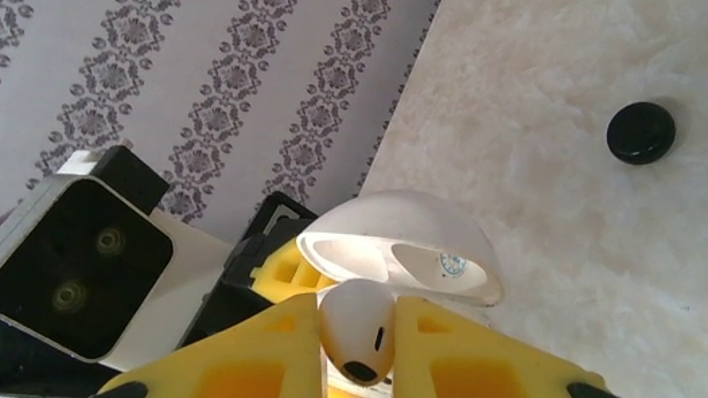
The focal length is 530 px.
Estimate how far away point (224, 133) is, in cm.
69.8
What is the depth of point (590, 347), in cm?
37.9
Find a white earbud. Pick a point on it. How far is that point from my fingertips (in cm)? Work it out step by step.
Where the fingertips would meet: at (360, 326), depth ≈ 9.3 cm
White earbud: at (358, 309), depth ≈ 8.5 cm
Forward = object depth - fingertip depth = 8.5 - 9.3 = -0.8 cm
Right of the fingertips ≈ 0.0 cm
Down from the fingertips ≈ -0.6 cm
Total distance = √(forward² + right² + down²) = √((-0.8)² + 0.0² + (-0.6)²) = 1.0 cm
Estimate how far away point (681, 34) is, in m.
0.415
